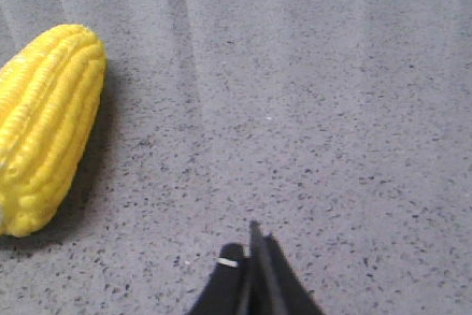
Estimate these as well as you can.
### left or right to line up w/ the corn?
Measured against the claw, the corn lies left.

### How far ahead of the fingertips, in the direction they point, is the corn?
The corn lies ahead of the gripper tips, along the gripper axis, by 78 mm.

